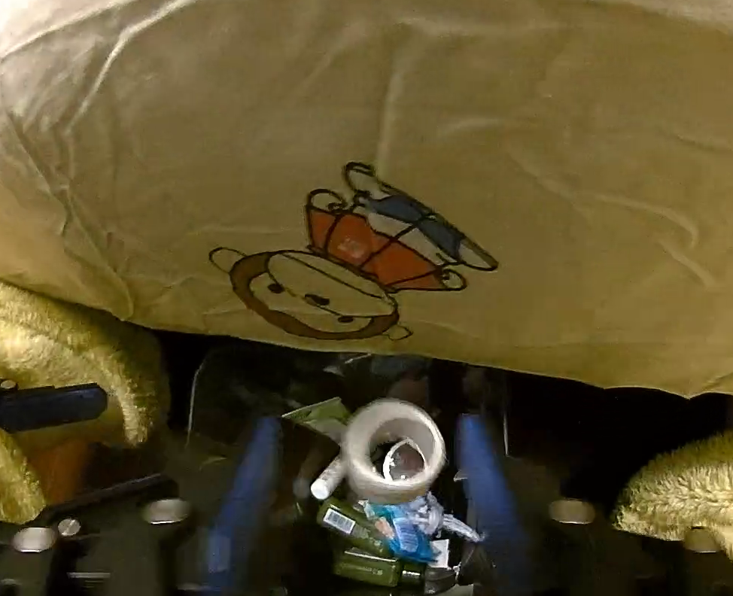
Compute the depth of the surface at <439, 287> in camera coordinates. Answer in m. 0.151
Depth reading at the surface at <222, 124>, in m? 0.106
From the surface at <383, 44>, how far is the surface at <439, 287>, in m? 0.088
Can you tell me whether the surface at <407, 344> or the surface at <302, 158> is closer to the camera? surface at <302, 158>
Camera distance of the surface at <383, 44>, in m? 0.077
